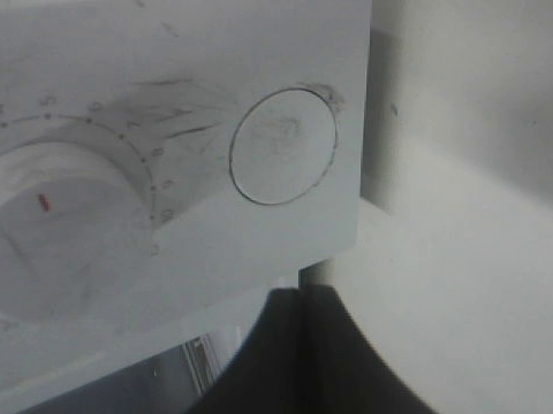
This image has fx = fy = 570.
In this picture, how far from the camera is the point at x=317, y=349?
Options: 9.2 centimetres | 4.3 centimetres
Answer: 9.2 centimetres
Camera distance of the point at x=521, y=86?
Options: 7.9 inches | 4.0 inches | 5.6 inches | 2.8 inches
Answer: 5.6 inches
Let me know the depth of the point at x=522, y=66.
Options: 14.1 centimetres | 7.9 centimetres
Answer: 14.1 centimetres
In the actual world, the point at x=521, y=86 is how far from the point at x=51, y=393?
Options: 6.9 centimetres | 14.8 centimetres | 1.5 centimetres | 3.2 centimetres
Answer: 14.8 centimetres
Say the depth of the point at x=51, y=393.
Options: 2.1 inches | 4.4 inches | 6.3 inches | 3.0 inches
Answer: 6.3 inches
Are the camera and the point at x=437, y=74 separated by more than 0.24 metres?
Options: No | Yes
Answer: No
